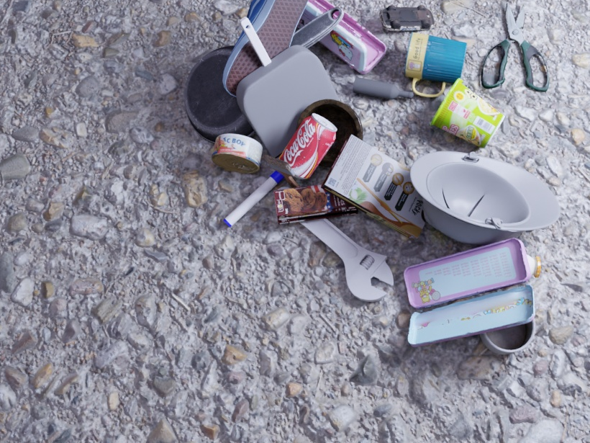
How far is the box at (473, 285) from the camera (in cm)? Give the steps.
Edges: (408, 299), (540, 272)
True span ≈ 21.6 cm
Apparent span = √((540 − 408)² + (299 − 272)²) = 135 px
Focal length ≈ 660 px
Depth = focal length × true span ÷ apparent span = 660 × 21.6 ÷ 135 = 105.6 cm
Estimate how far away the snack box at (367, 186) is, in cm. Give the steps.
Edges: (332, 165), (425, 222)
True span ≈ 18.8 cm
Apparent span = √((425 − 332)² + (222 − 165)²) = 109 px
Depth = focal length × true span ÷ apparent span = 660 × 18.8 ÷ 109 = 113.8 cm
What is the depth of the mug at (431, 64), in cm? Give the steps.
Edges: (438, 36), (425, 97)
True span ≈ 11.6 cm
Apparent span = √((438 − 425)² + (97 − 36)²) = 62 px
Depth = focal length × true span ÷ apparent span = 660 × 11.6 ÷ 62 = 123.5 cm
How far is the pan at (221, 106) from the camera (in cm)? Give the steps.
Edges: (336, 7), (234, 133)
True span ≈ 29.6 cm
Apparent span = √((336 − 234)² + (133 − 7)²) = 162 px
Depth = focal length × true span ÷ apparent span = 660 × 29.6 ÷ 162 = 120.6 cm
